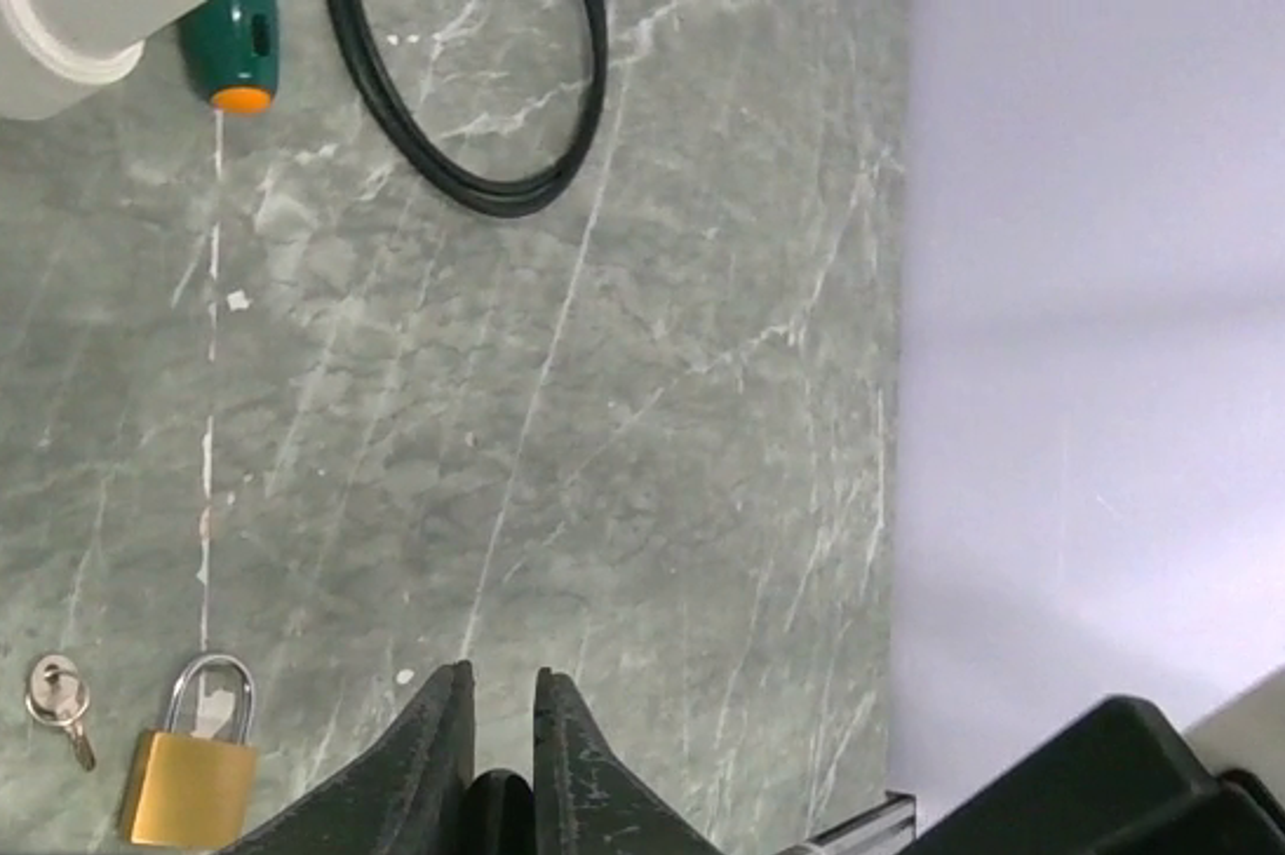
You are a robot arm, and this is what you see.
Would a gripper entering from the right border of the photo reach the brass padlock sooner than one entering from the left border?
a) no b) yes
a
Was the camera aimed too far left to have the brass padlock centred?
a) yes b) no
b
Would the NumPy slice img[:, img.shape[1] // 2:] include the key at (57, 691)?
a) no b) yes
a
